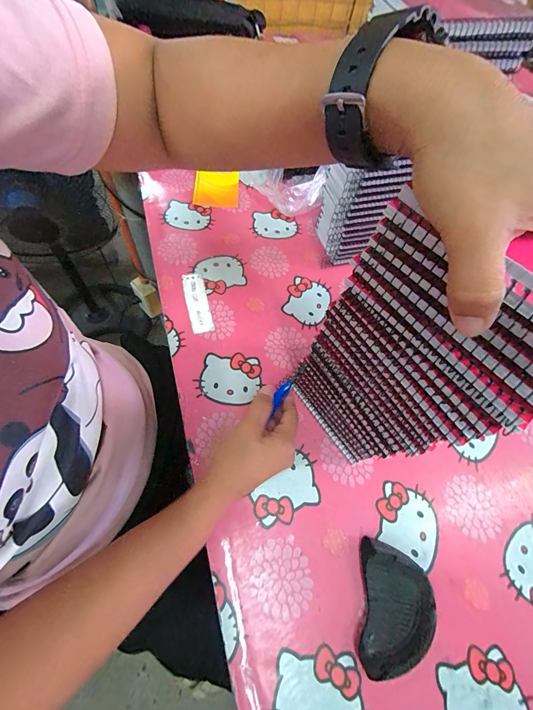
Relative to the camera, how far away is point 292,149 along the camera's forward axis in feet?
0.608

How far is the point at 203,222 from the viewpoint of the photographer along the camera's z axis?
526 millimetres

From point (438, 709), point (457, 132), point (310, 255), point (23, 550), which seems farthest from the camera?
point (310, 255)

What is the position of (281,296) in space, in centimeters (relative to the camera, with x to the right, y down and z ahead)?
(2.2, -9.1, 46.9)

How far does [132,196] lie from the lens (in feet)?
2.157

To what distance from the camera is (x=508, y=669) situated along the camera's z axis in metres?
0.291

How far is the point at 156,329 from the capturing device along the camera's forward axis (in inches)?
50.74

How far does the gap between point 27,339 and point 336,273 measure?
16.58 inches

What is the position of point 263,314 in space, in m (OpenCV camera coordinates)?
(-0.007, -0.061, 0.451)

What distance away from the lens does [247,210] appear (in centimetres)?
54.9

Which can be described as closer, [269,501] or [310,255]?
[269,501]

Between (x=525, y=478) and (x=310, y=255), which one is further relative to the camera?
(x=310, y=255)

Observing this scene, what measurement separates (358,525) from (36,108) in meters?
0.440

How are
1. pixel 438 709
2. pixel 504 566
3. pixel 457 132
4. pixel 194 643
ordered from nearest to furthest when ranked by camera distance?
pixel 457 132 < pixel 438 709 < pixel 504 566 < pixel 194 643

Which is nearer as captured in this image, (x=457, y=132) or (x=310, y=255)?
(x=457, y=132)

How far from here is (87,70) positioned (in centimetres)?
18.4

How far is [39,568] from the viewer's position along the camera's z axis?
280 millimetres

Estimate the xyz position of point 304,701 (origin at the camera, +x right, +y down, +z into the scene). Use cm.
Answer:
(3.2, 30.6, 26.6)

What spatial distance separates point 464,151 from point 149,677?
1.329 m

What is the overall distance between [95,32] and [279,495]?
0.410 m

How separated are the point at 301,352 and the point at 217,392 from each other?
129 millimetres

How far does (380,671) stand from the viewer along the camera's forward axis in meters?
0.269

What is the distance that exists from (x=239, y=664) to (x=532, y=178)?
15.80 inches
